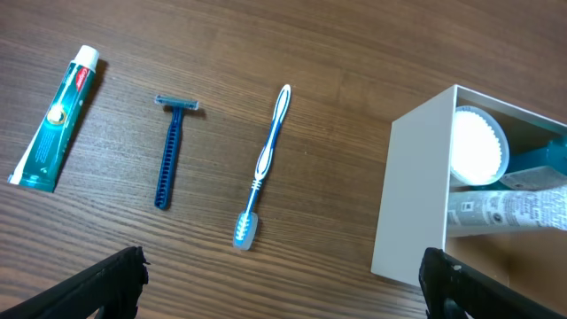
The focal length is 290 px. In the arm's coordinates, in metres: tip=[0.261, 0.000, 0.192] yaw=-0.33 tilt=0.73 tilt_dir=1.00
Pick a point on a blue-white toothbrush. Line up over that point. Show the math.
Blue-white toothbrush: pixel (246, 222)
Where the gripper would land: (241, 242)
Error right in the image ≈ 0.004 m
Error up in the image ≈ 0.018 m
Image right, in the arm's axes = (cos(yaw), sin(yaw)) = (cos(-0.33), sin(-0.33)) = (0.946, -0.324)
Image up, in the arm's axes = (-sin(yaw), cos(yaw)) = (0.324, 0.946)
Move = error right × image right + error up × image up = 0.004 × (0.946, -0.324) + 0.018 × (0.324, 0.946) = (0.010, 0.016) m
New position = tip + move = (0.261, 0.000) + (0.010, 0.016) = (0.271, 0.016) m
Length of the move = √(0.010² + 0.016²) = 0.019 m
Lined up to begin with (within 0.02 m)? 0.019 < 0.02, so yes
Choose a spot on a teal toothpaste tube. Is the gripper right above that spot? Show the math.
Teal toothpaste tube: pixel (36, 172)
Where the gripper would land: (241, 242)
Error right in the image ≈ -0.187 m
Error up in the image ≈ 0.059 m
Image right, in the arm's axes = (cos(yaw), sin(yaw)) = (cos(-0.33), sin(-0.33)) = (0.946, -0.324)
Image up, in the arm's axes = (-sin(yaw), cos(yaw)) = (0.324, 0.946)
Move = error right × image right + error up × image up = -0.187 × (0.946, -0.324) + 0.059 × (0.324, 0.946) = (-0.158, 0.116) m
New position = tip + move = (0.261, 0.000) + (-0.158, 0.116) = (0.103, 0.116) m
Length of the move = √((-0.158)² + 0.116²) = 0.196 m
Lined up (within 0.02 m)? 0.196 ≥ 0.02, so no
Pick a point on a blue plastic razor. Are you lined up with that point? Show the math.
Blue plastic razor: pixel (180, 105)
Where the gripper would land: (241, 242)
Error right in the image ≈ -0.068 m
Error up in the image ≈ 0.134 m
Image right, in the arm's axes = (cos(yaw), sin(yaw)) = (cos(-0.33), sin(-0.33)) = (0.946, -0.324)
Image up, in the arm's axes = (-sin(yaw), cos(yaw)) = (0.324, 0.946)
Move = error right × image right + error up × image up = -0.068 × (0.946, -0.324) + 0.134 × (0.324, 0.946) = (-0.021, 0.149) m
New position = tip + move = (0.261, 0.000) + (-0.021, 0.149) = (0.240, 0.149) m
Length of the move = √((-0.021)² + 0.149²) = 0.150 m
Lined up (within 0.02 m)? 0.150 ≥ 0.02, so no
